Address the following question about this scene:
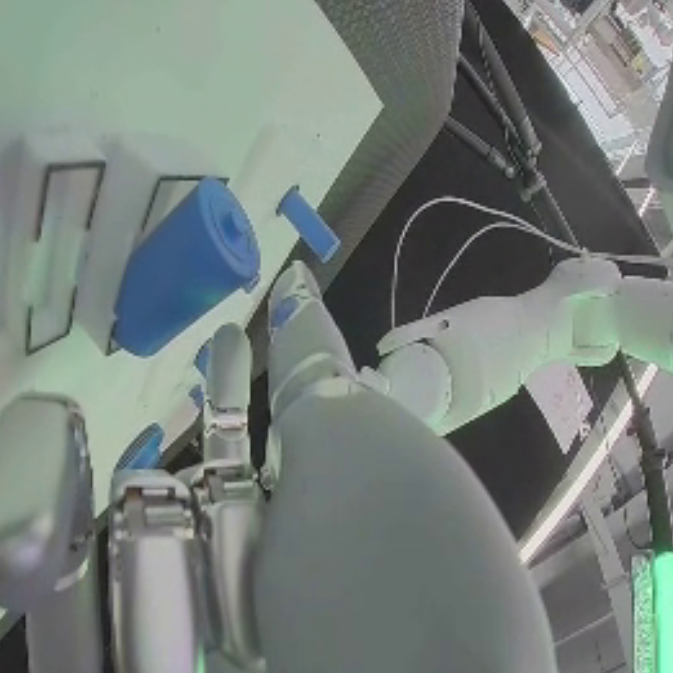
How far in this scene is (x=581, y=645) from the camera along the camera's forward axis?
2.09 meters

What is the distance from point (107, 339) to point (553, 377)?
4.202 ft

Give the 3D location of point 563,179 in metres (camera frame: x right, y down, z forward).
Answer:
(0.856, -0.509, 1.160)

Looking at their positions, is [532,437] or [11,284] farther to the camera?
[532,437]

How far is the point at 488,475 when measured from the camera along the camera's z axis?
106.7 cm

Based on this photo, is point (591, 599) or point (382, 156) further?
point (591, 599)

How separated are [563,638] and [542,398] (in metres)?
2.63

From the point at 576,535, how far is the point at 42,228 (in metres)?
3.91

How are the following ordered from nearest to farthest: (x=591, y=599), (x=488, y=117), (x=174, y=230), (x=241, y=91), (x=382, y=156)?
(x=174, y=230) < (x=241, y=91) < (x=382, y=156) < (x=488, y=117) < (x=591, y=599)

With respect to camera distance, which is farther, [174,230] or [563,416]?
[563,416]

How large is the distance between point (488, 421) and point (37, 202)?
1.18 meters

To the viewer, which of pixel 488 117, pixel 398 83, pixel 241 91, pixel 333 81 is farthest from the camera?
pixel 488 117

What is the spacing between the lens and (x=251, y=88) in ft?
0.43

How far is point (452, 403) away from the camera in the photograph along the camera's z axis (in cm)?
36.8

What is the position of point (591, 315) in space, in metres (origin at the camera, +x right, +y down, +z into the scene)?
(0.353, -0.039, 0.420)

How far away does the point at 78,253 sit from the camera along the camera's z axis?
0.09 meters

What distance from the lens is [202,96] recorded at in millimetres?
111

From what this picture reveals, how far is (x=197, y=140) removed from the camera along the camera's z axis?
4.88 inches

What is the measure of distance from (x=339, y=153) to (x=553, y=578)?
3.81m

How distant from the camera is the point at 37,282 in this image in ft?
0.25

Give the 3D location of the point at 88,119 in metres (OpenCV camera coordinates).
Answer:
(-0.064, -0.052, 0.075)

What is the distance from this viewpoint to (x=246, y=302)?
318 millimetres

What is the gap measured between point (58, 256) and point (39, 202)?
19 mm
